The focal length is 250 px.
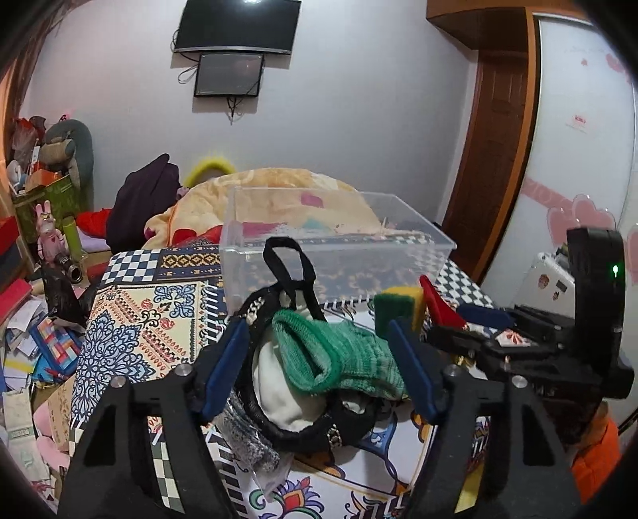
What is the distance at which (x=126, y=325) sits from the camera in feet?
0.599

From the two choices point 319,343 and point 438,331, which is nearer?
point 319,343

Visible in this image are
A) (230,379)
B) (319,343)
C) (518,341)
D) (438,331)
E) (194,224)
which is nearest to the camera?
(230,379)

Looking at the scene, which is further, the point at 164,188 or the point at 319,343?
the point at 164,188

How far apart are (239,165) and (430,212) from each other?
1.863 meters

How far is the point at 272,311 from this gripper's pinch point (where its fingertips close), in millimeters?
38

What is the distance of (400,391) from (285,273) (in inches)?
4.42

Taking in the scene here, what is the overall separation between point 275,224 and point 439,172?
2.236m

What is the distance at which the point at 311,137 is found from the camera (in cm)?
152.6

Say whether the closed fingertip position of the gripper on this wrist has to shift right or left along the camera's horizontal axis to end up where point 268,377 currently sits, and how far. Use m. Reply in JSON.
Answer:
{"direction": "left", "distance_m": 0.029}

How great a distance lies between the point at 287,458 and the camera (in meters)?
0.116

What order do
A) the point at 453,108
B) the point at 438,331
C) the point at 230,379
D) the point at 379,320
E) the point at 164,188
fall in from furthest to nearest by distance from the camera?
the point at 453,108 → the point at 164,188 → the point at 379,320 → the point at 438,331 → the point at 230,379

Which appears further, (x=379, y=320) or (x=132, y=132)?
(x=132, y=132)

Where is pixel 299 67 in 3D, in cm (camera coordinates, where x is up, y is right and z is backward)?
(121.8, -12.9, -122.2)

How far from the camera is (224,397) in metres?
0.072

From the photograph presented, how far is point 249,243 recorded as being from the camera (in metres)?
0.334

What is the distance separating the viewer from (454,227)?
215.0cm

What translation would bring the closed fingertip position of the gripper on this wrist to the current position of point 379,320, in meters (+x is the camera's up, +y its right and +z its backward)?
(-0.016, 0.048, -0.058)

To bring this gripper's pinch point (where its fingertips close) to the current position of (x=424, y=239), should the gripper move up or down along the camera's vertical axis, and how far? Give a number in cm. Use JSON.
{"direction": "up", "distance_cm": 6.0}

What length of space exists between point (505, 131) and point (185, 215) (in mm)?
2303

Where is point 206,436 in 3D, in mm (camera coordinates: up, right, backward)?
(-122, -78, -122)

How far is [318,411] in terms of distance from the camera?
0.117m

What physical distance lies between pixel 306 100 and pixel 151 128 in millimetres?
1019

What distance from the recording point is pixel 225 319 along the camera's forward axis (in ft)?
0.721

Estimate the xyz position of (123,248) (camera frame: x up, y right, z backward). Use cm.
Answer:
(3.0, -66.4, -63.4)

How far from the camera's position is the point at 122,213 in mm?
612

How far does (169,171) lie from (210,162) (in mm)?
635
